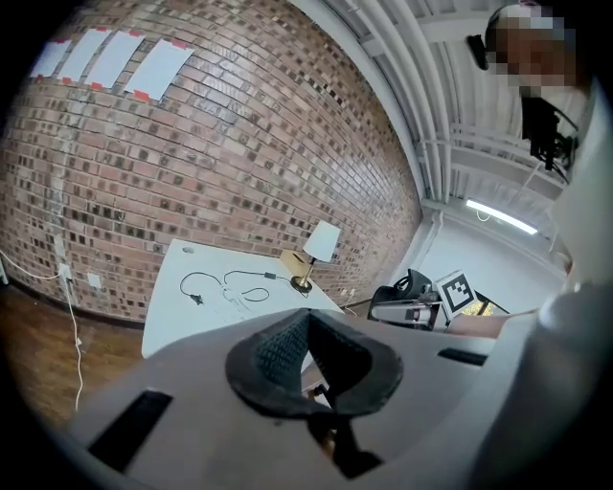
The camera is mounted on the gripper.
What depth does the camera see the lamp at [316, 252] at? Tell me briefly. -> I'd estimate 2.3 feet.
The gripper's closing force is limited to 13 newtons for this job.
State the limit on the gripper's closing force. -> The closing force is limited to 13 newtons.
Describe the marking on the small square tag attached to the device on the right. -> It has a black and white blocky pattern, like a fiducial marker.
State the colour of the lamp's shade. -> The lampshade is white.
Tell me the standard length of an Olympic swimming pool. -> An Olympic swimming pool is 50 metres long.
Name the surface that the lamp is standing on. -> A white table
